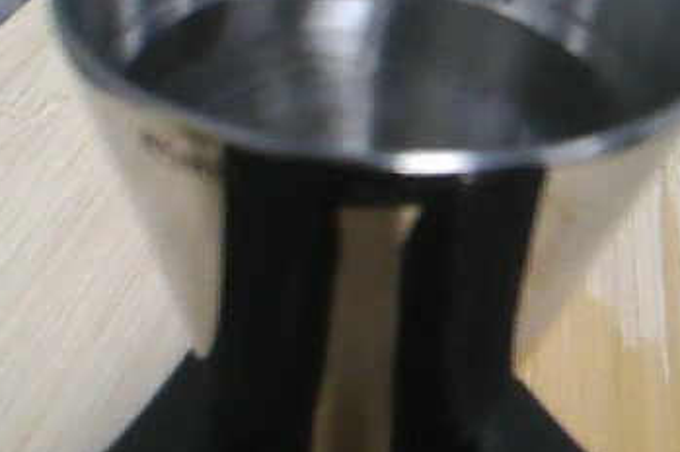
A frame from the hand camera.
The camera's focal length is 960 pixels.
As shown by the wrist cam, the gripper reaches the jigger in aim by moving up.
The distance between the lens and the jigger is 10.6 centimeters.
